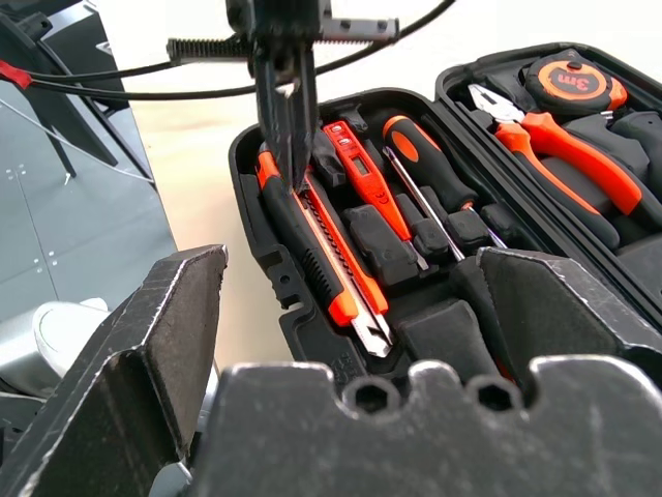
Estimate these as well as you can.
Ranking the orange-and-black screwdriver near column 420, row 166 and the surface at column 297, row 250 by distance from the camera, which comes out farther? orange-and-black screwdriver near column 420, row 166
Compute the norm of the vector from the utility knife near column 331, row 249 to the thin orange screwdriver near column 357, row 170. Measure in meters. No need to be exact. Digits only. 0.06
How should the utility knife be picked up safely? By its handle, away from the blade.
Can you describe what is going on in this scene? An open black tool case holding orange and black hand tools sits on a light wooden surface. Dark gripper parts are in the foreground, and another dark mechanical part reaches down over the case from above. A grey floor is visible on the left.
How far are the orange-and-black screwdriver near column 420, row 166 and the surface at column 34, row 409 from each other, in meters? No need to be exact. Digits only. 0.33
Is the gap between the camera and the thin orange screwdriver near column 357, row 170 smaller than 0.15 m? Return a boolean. False
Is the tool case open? Yes, it's open.
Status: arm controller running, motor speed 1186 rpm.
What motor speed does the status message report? The reported motor speed is 1186 rpm.
